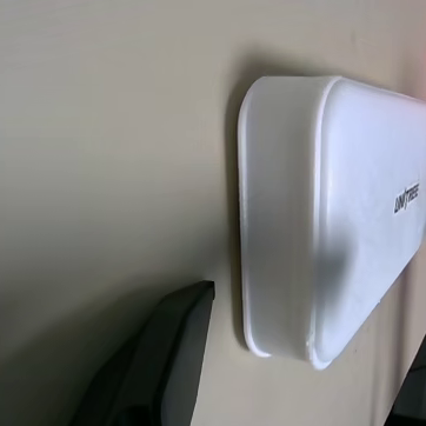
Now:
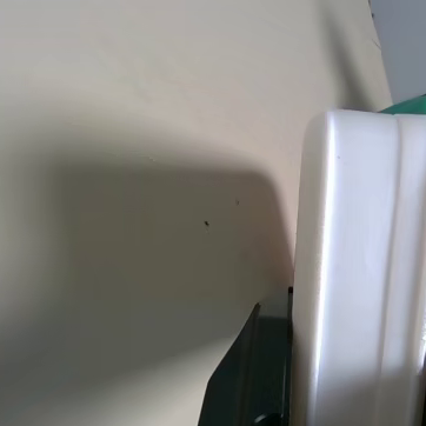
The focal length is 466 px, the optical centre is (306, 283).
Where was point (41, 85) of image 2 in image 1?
out of view
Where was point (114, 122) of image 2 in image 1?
out of view
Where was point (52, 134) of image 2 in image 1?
out of view
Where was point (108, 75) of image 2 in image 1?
out of view
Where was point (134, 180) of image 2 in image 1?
out of view
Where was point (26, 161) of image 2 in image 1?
out of view
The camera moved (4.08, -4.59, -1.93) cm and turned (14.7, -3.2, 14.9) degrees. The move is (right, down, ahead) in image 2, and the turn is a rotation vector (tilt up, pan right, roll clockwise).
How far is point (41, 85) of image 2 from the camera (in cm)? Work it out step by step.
In image 1: out of view, so can't triangulate
Depth ≈ 15.0 cm
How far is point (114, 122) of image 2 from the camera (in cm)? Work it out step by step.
In image 1: out of view, so can't triangulate
Depth ≈ 17.8 cm
